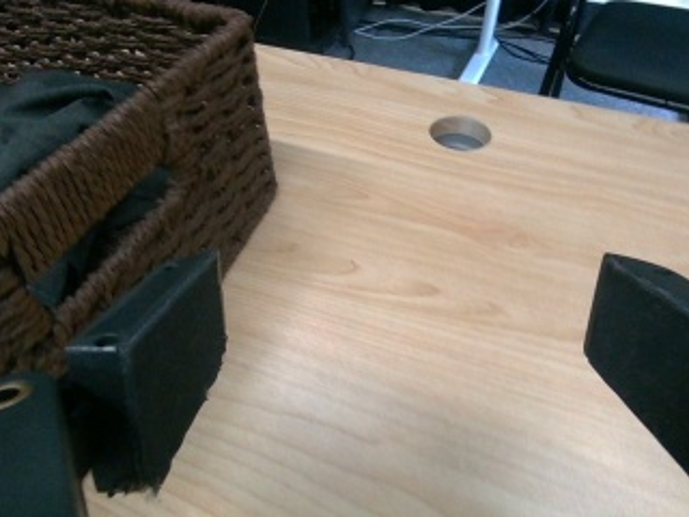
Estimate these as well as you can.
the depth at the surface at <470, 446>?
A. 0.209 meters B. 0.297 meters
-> A. 0.209 meters
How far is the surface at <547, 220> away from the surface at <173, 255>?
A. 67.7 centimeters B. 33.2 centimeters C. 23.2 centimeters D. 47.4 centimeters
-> C. 23.2 centimeters
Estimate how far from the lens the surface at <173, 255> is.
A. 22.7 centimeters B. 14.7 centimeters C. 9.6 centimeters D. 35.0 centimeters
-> A. 22.7 centimeters
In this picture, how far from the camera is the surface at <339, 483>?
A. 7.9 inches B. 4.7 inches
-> A. 7.9 inches
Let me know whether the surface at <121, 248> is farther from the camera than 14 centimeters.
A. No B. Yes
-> B. Yes
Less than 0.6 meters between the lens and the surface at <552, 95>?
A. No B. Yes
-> A. No
